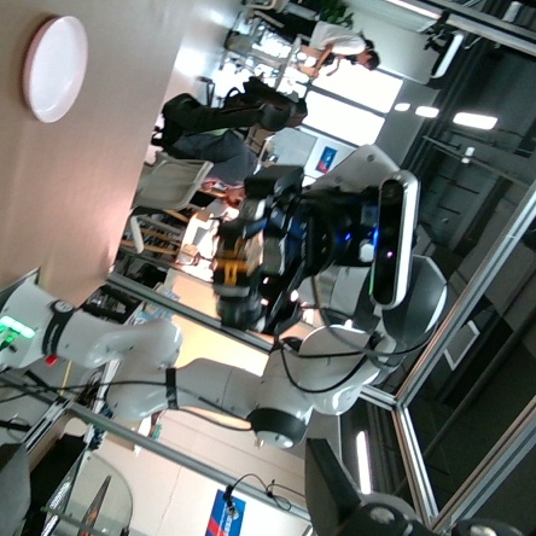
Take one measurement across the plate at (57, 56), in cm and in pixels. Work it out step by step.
Actual span ~ 17.8 cm
Opposite edges: (44, 121), (65, 16)
Apparent span = sqrt((65 - 44)**2 + (121 - 16)**2) = 107 px
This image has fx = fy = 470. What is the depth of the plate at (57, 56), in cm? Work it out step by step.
Depth = focal length * actual span / apparent span = 470 * 17.8 / 107 = 78.2 cm
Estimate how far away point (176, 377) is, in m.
0.897
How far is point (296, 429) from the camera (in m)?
0.790
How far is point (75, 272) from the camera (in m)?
1.388
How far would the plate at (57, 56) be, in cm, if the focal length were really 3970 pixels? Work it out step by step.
Depth = focal length * actual span / apparent span = 3970 * 17.8 / 107 = 660.4 cm
